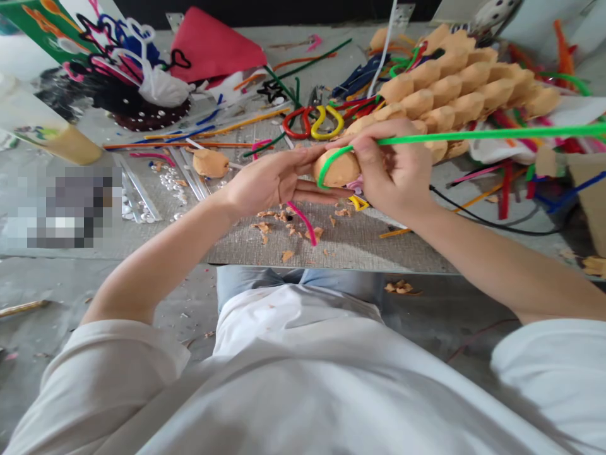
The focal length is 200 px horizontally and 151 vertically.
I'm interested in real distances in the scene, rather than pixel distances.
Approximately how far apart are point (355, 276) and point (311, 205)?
0.306 metres

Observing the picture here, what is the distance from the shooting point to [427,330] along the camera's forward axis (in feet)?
3.606

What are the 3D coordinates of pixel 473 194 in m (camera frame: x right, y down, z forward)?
(0.259, -0.068, 0.335)

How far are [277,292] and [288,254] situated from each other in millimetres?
234

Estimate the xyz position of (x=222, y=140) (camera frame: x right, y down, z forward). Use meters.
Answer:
(-0.154, -0.218, 0.364)

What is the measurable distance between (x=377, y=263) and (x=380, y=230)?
0.061 meters

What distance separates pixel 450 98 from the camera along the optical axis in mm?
346

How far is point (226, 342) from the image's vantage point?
0.398 metres

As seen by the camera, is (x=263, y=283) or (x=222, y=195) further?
(x=263, y=283)

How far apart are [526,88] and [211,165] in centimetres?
49.1

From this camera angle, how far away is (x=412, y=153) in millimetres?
174

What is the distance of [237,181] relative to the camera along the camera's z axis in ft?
0.647

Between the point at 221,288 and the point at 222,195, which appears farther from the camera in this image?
the point at 221,288

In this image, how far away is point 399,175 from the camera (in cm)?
19.0

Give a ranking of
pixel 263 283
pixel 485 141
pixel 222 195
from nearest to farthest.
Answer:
pixel 222 195, pixel 485 141, pixel 263 283

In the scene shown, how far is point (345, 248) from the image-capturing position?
28.4 cm

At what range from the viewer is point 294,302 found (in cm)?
39.1

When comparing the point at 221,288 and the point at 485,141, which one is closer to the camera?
the point at 485,141

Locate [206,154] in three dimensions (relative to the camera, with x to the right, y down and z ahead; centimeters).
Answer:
(-13.5, -13.6, 26.8)

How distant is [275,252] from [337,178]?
15.3 centimetres

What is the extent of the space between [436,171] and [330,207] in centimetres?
19.5

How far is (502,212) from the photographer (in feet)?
1.053

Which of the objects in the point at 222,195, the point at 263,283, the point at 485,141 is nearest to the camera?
the point at 222,195
